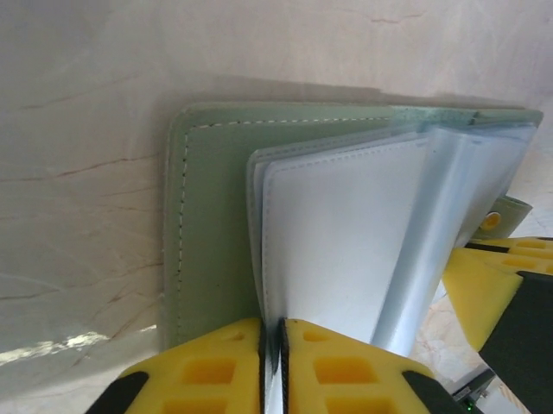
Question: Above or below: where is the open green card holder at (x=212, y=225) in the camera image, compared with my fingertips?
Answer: Above.

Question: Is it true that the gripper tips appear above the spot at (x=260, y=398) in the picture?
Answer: Yes.

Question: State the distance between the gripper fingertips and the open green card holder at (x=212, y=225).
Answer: 3.7 cm.

